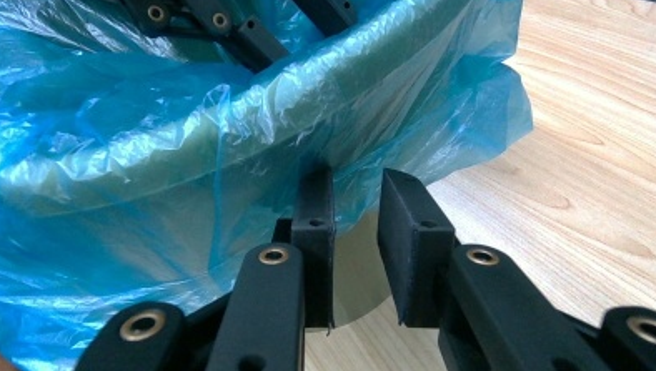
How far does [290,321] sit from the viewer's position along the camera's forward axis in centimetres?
5.4

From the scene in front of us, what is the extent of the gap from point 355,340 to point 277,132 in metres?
0.186

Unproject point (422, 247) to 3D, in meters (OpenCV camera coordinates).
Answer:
(0.020, 0.013, 0.077)

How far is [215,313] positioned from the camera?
2.57 inches

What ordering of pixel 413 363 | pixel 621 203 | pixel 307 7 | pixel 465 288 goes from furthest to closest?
pixel 621 203 > pixel 413 363 > pixel 307 7 > pixel 465 288

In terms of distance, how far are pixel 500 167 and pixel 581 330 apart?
23.8cm

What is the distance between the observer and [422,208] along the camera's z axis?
0.275 feet

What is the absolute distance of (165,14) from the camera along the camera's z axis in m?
0.110

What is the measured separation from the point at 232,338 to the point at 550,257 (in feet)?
0.789

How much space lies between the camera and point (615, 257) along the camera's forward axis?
8.82 inches

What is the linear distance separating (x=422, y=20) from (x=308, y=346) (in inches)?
8.13

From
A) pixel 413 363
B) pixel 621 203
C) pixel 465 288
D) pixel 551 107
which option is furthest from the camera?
pixel 551 107

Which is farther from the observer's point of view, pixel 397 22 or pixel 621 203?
pixel 621 203

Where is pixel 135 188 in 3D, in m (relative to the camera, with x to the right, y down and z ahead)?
(-0.041, 0.001, 0.076)

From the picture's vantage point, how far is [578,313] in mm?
210

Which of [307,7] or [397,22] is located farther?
[307,7]

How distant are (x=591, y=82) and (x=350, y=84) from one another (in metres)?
0.326

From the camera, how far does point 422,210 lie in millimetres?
83

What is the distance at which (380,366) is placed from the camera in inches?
8.46

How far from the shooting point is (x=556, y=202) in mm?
254

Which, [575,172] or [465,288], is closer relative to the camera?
[465,288]

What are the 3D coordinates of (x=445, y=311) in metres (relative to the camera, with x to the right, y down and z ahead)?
(0.024, 0.026, 0.074)

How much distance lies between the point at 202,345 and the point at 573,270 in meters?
0.239
